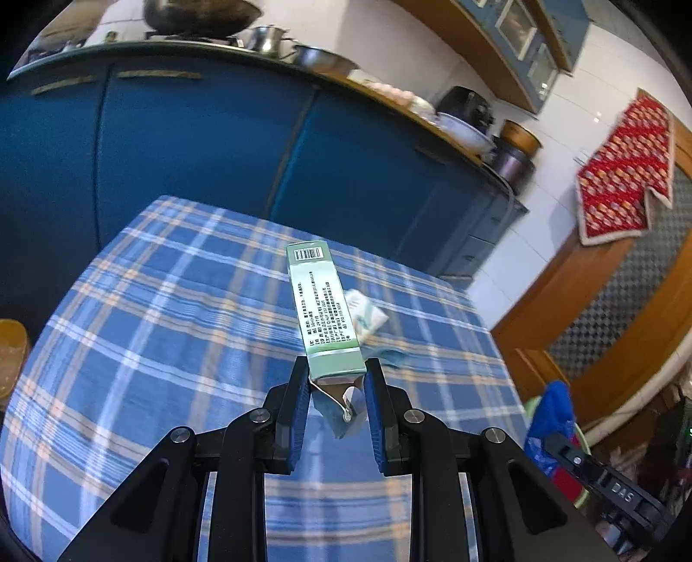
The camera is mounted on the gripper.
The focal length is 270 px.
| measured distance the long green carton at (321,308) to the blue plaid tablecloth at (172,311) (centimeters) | 16.1 |
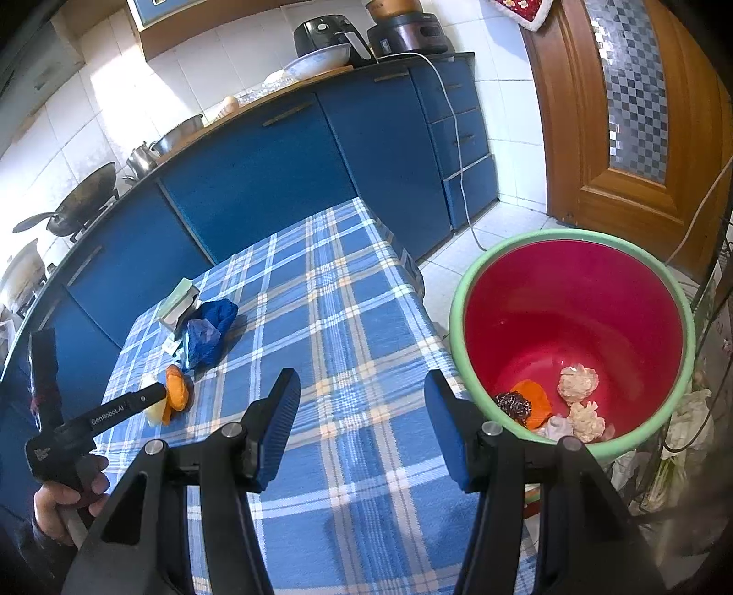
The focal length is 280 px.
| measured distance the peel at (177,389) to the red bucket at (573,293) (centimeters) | 48.2 |
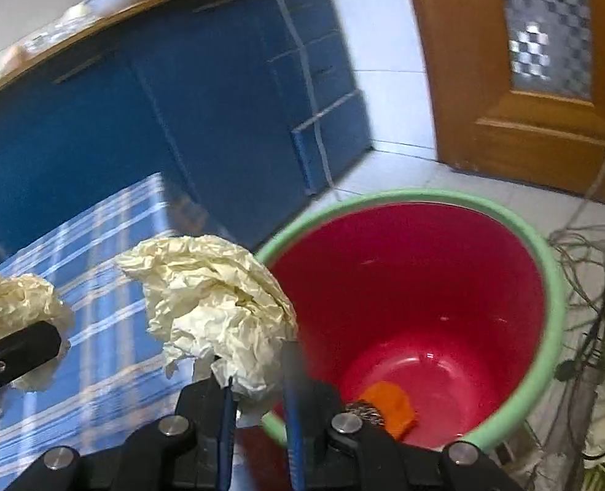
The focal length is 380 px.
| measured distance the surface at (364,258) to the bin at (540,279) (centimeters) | 18.5 |
